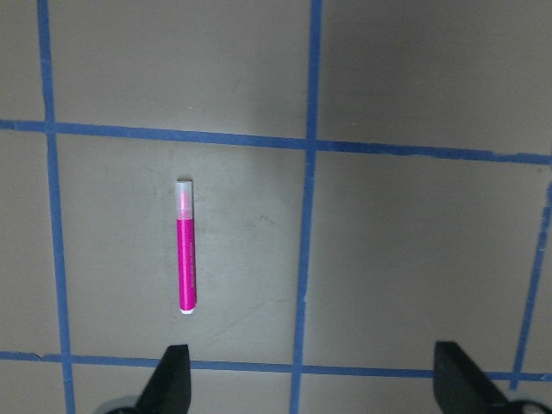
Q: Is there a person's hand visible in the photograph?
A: No, there is no person's hand visible in the photograph.
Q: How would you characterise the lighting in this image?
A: The lighting is rather dim, and the right side appears darker than the left.
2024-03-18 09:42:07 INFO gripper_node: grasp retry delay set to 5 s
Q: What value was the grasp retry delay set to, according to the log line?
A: 5 s
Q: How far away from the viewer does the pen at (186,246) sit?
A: 39.5 centimeters
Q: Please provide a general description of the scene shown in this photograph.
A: A slim pink stick-like object with a pale, translucent end lies on a plain grey surface. Blue lines divide the surface into a grid of large cells, and the object rests within one of them. Two dark gripper tips are visible at the bottom edge of the view.
